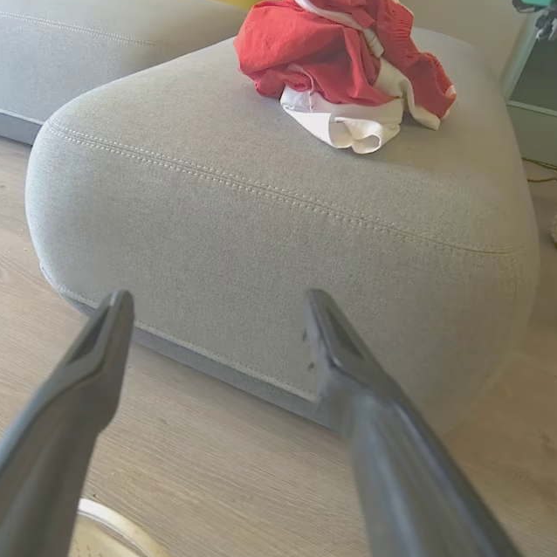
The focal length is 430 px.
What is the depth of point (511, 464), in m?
0.569
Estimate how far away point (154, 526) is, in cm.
46.8
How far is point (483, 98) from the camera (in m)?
0.613
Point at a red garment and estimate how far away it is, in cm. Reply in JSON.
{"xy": [300, 51], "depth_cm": 40.6}
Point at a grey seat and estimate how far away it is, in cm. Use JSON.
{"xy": [200, 208], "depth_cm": 42.3}
